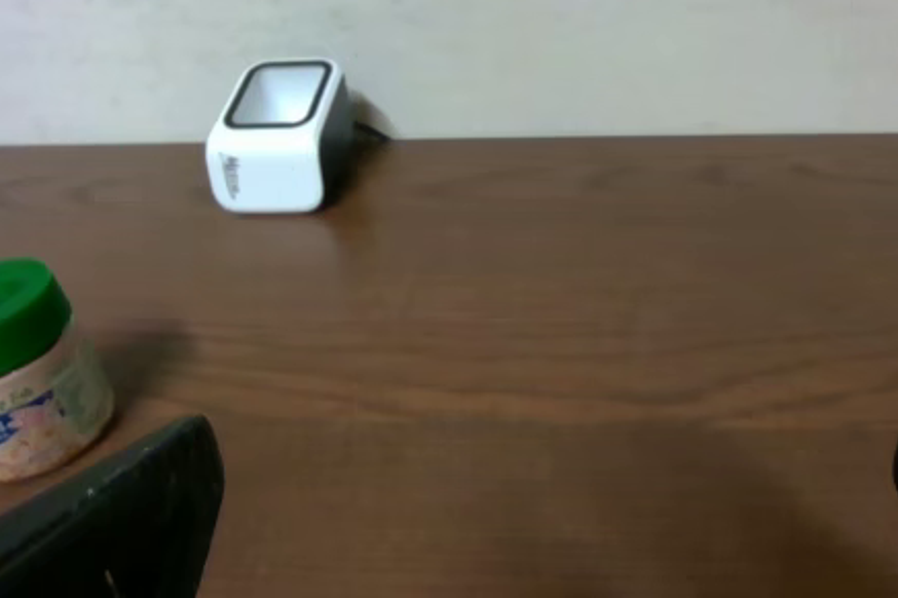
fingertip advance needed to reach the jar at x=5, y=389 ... 15.0 cm
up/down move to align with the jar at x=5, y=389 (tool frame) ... down: 10.7 cm
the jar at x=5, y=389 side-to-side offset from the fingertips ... left: 23.0 cm
